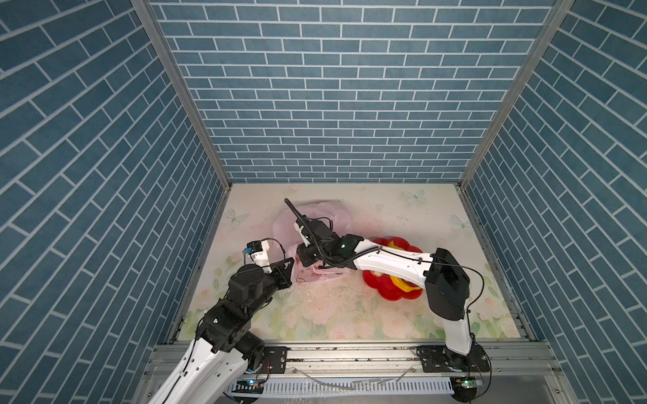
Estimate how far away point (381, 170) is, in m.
1.216
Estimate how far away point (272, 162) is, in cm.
118.1
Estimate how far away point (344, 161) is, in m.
1.171
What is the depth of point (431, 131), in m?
1.051
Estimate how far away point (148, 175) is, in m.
0.743
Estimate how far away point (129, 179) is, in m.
0.672
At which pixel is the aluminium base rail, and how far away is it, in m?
(388, 364), 0.751 m
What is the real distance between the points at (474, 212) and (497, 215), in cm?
16.8
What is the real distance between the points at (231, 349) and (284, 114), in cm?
80.8
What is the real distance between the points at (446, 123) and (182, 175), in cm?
105.1
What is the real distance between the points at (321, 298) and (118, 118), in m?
0.790
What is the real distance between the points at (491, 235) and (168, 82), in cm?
137.3
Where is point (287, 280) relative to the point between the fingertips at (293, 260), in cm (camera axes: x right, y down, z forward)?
0.3, 2.9, -10.4
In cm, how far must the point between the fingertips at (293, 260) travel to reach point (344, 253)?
19.0
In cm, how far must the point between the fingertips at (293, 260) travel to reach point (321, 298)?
22.9
